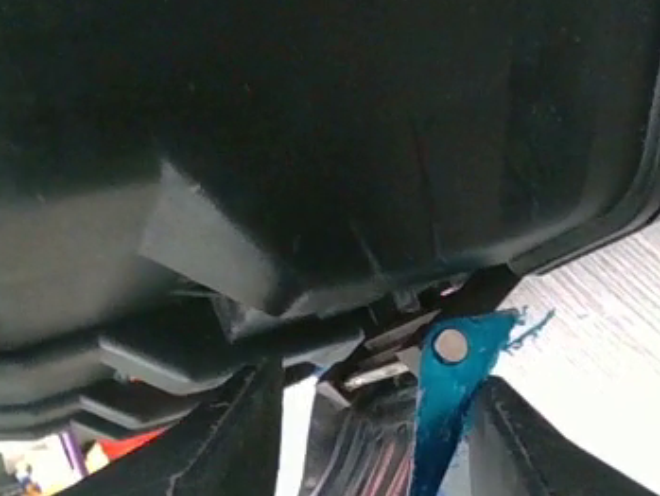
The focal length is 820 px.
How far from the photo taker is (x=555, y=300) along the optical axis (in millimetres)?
307

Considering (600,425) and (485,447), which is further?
(600,425)

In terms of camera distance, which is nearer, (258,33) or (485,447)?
(258,33)

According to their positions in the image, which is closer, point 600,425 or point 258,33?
point 258,33

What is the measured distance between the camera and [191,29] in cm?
9.1

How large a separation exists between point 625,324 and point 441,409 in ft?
0.540

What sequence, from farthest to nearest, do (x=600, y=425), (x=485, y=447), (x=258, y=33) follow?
1. (x=600, y=425)
2. (x=485, y=447)
3. (x=258, y=33)

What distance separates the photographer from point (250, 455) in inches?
4.39

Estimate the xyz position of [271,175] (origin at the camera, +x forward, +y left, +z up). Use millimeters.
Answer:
(102, 7, 9)

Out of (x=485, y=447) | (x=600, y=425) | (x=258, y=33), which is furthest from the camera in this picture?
(x=600, y=425)

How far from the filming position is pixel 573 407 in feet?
1.038

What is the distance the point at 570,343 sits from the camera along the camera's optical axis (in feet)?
1.005

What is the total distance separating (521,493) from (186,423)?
0.157 ft

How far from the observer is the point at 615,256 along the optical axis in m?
0.271

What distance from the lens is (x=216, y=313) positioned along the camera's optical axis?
187 millimetres

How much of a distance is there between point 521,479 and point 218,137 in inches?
2.07

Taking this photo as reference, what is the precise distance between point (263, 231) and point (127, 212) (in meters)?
0.017

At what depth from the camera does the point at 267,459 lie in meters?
0.125

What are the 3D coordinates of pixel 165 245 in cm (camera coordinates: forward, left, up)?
(11.4, 2.2, 0.0)

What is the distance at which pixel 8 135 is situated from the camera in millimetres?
90

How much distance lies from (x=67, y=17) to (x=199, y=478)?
0.051 m

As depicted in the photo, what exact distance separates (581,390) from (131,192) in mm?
249

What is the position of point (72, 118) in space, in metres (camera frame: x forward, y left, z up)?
(0.091, 0.028, 0.014)
